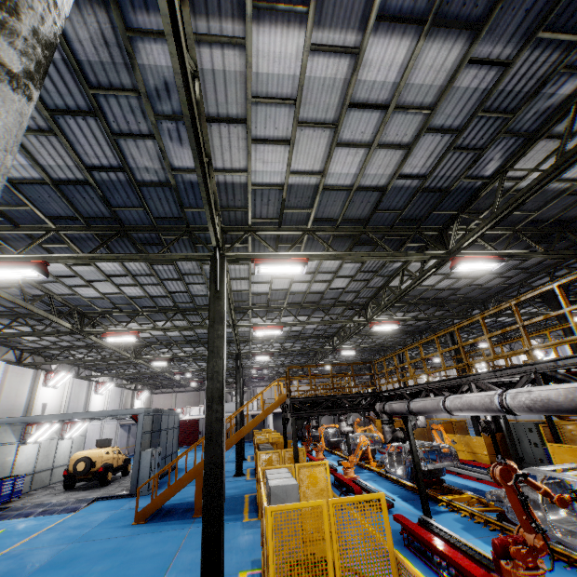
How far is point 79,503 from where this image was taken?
15.2 m

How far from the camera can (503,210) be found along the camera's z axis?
7.83 m

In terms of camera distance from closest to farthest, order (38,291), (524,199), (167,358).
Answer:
(524,199) → (38,291) → (167,358)

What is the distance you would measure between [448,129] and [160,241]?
872cm

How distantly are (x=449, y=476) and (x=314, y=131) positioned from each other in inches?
690

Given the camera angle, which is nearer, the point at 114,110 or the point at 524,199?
the point at 114,110

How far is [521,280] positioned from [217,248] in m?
16.1

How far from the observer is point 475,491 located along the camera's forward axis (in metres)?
12.5

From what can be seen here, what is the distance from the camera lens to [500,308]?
6.86m

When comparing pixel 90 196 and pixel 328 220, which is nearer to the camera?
pixel 90 196

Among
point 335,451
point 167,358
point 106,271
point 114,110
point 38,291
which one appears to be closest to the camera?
point 114,110

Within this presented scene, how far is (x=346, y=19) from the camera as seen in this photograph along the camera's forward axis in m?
4.63

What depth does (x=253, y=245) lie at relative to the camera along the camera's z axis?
10.6 meters

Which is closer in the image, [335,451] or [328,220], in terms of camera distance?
[328,220]

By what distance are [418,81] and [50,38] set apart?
6432mm

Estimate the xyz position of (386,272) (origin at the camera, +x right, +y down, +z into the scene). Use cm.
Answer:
(447, -75, 1360)

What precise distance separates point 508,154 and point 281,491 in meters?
9.63

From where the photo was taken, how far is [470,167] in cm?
774

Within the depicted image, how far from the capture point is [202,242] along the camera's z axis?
912 centimetres

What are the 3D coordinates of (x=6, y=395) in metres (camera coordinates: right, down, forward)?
(-18.68, 7.06, 19.71)

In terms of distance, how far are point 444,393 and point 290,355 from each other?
21992 millimetres

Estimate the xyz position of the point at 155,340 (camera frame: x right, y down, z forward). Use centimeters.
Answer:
(-966, 375, 2165)

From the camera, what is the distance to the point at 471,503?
1073 centimetres
